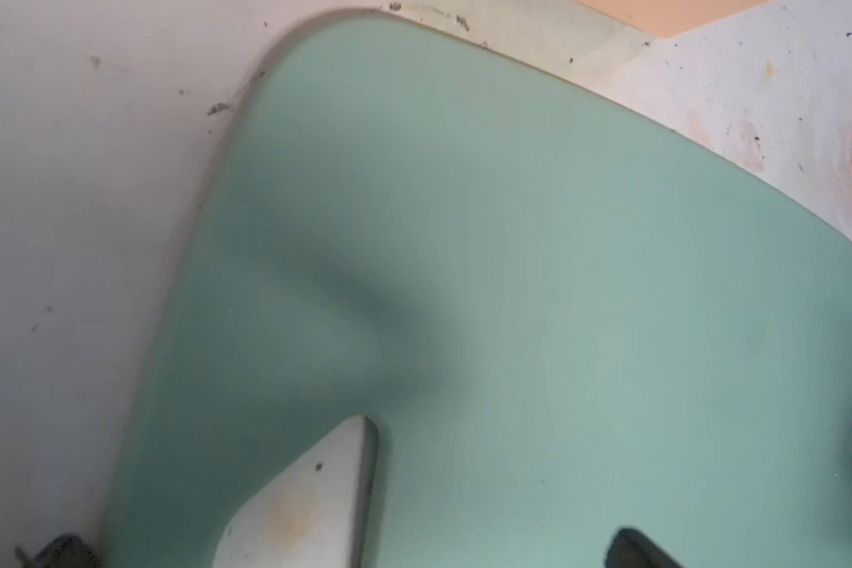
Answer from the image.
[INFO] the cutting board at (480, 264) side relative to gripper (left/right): right
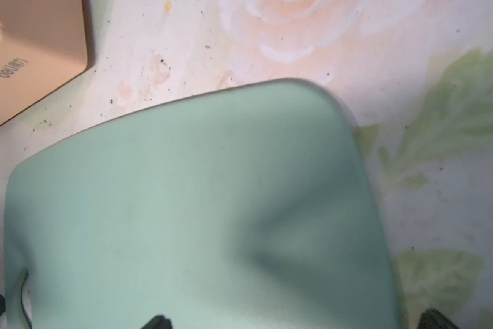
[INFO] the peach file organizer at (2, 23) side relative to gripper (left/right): left
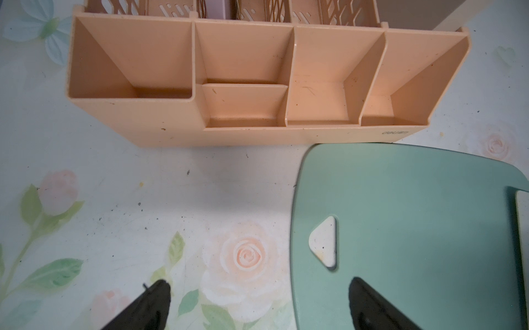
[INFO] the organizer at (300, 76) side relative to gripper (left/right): right
